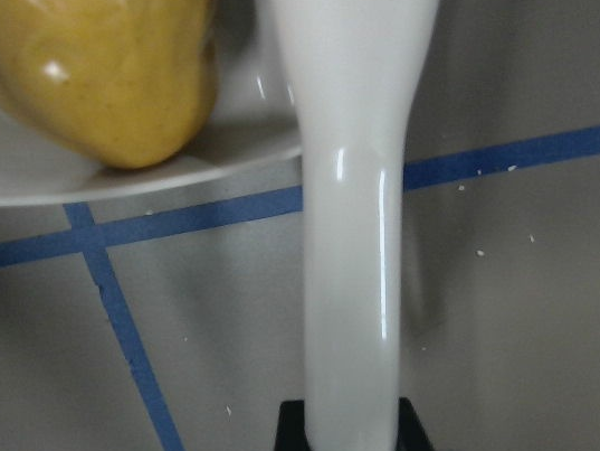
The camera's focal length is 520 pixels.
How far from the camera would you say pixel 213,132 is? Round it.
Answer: That's 7 in.
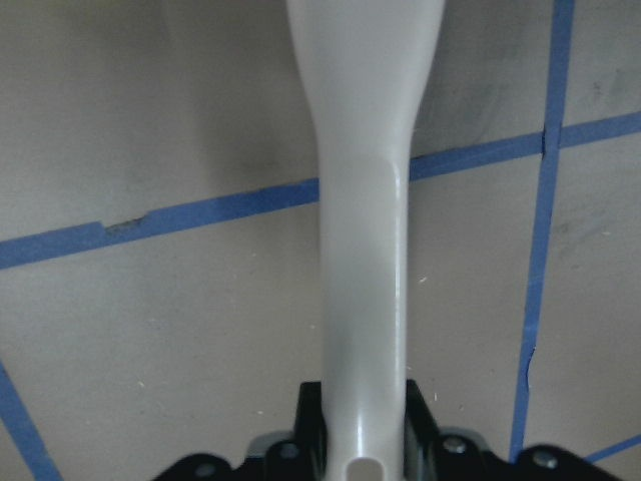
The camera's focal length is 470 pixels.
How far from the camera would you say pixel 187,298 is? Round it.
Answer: That's 7 in.
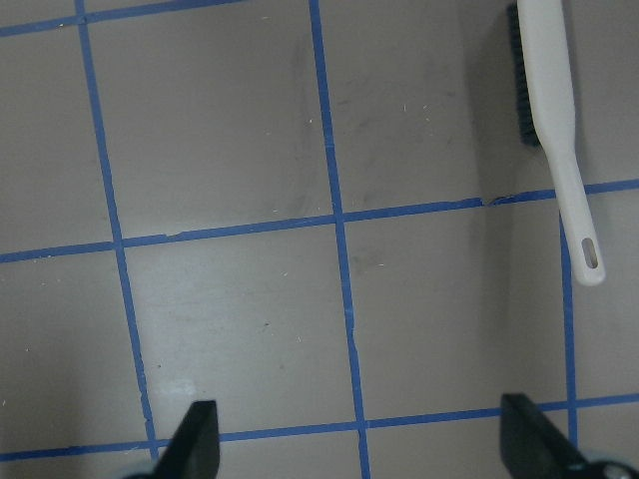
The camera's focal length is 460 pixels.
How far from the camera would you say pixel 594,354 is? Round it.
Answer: That's 20 in.
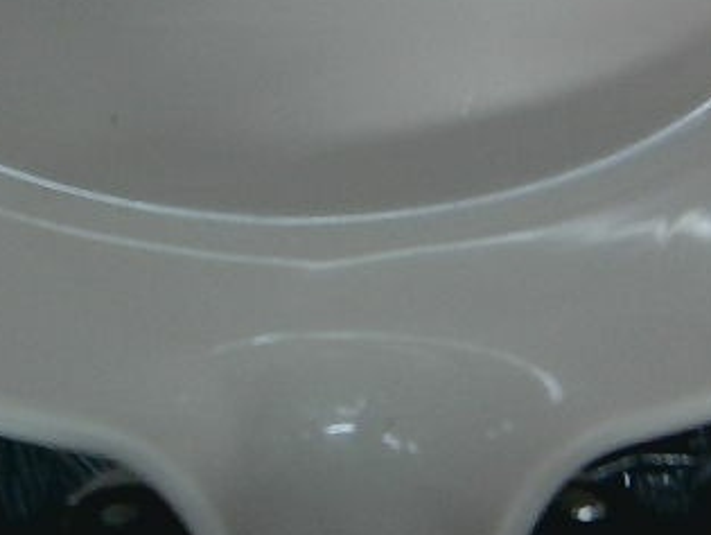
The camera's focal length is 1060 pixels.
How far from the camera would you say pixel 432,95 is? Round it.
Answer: That's 7 in.
